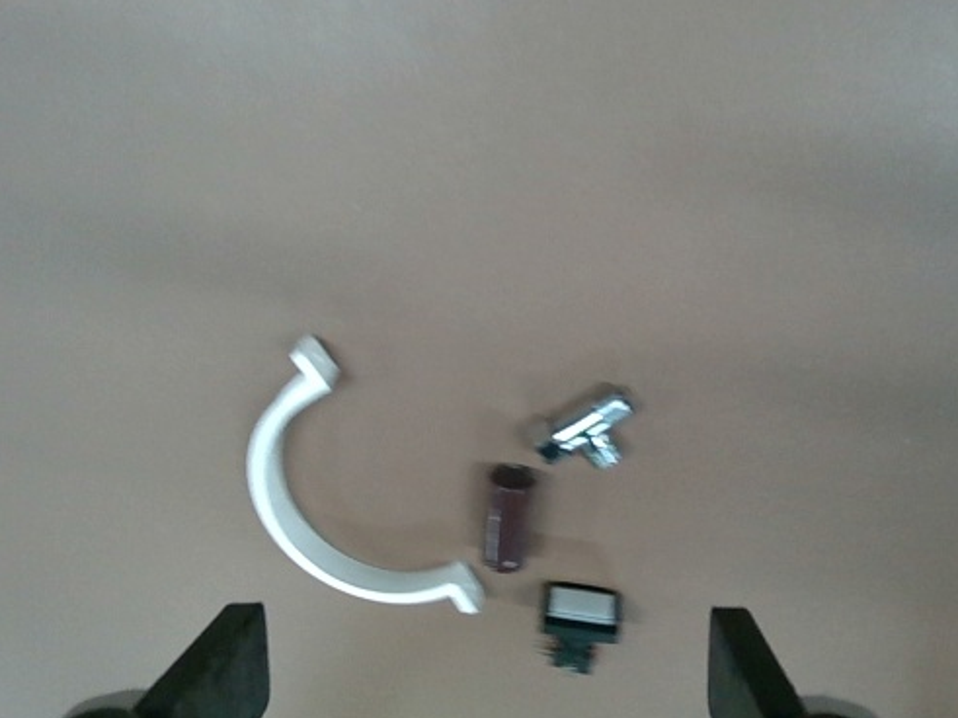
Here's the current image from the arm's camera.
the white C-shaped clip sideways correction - 7.9 cm left
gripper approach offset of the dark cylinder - 28.3 cm
